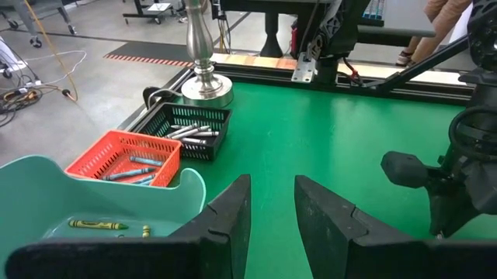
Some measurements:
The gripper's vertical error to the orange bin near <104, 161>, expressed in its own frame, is 0.131m down.
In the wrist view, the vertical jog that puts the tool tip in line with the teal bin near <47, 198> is 0.141m down.
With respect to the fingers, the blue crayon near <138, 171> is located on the left.
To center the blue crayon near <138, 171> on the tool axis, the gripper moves 0.210m left and 0.146m down.
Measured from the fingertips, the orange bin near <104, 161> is 0.436m away.
